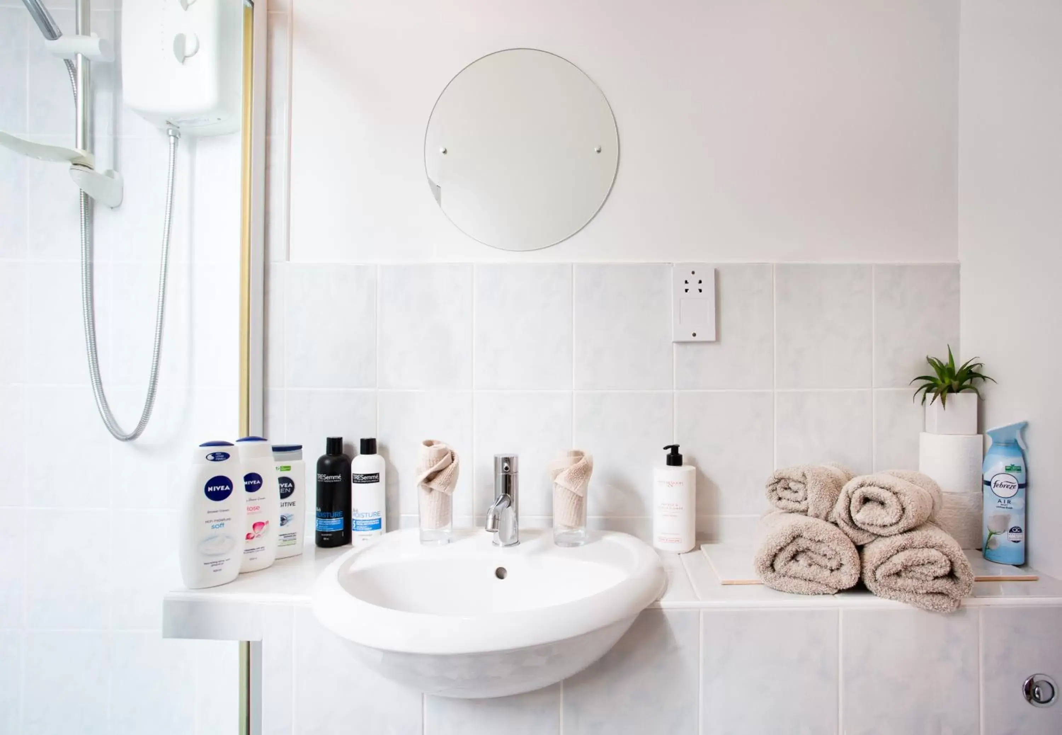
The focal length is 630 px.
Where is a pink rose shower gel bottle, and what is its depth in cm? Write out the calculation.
Position in the image: (259, 502)
Opposite edges: (257, 437), (261, 568)
Apparent span = √((261 - 257)² + (568 - 437)²) = 131 px
True span ≈ 20.5 cm
Distance from the camera = focal length × true span / apparent span = 630 × 20.5 / 131 = 98.6 cm
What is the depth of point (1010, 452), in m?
1.018
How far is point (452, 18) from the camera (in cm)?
115.0
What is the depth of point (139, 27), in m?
0.924
